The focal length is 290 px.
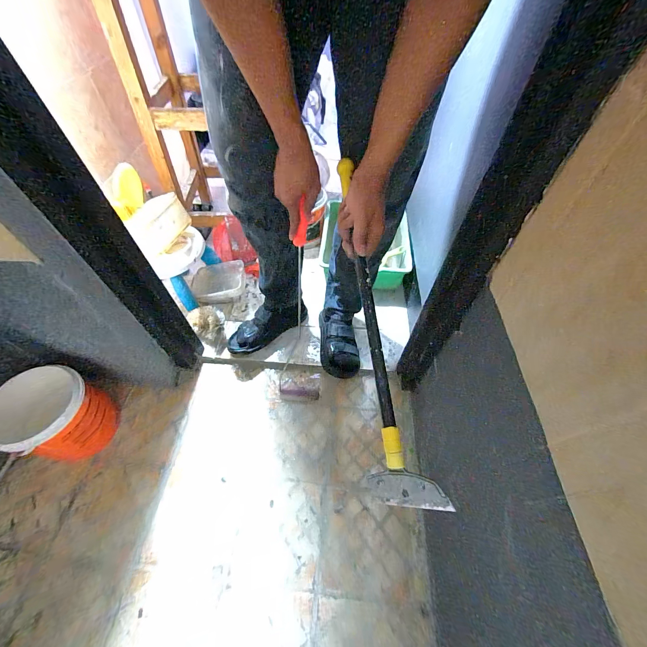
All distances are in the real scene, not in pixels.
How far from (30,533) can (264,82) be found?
1.071 m

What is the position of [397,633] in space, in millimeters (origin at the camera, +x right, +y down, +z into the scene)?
(150, 630, 582)

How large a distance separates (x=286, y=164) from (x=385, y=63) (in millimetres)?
213

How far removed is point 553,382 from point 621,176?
199mm

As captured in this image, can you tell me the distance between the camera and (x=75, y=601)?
60.4cm

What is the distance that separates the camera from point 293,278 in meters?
0.803

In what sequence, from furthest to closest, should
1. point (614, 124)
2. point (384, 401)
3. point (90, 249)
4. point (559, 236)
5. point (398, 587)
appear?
point (398, 587)
point (90, 249)
point (384, 401)
point (559, 236)
point (614, 124)

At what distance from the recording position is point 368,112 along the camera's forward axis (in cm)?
42.7

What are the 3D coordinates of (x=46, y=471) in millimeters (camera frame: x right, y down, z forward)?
(-718, 385, 743)

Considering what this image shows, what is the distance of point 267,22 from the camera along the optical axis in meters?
0.376

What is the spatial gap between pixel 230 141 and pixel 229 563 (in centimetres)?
87.4

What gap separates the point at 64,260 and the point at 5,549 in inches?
27.74

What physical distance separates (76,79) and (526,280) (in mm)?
1403

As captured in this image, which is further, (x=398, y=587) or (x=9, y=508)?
(x=9, y=508)

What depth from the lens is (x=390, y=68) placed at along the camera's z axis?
14.90 inches

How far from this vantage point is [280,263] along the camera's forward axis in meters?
0.768

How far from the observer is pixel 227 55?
0.434m

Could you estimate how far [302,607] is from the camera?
60.1 cm

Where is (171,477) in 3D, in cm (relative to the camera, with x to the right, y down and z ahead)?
(-39.3, 39.6, 73.8)

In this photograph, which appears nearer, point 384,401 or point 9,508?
point 384,401

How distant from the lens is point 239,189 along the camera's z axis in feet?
1.950

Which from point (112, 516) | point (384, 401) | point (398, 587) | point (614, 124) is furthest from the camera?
point (112, 516)

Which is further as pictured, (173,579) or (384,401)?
(173,579)
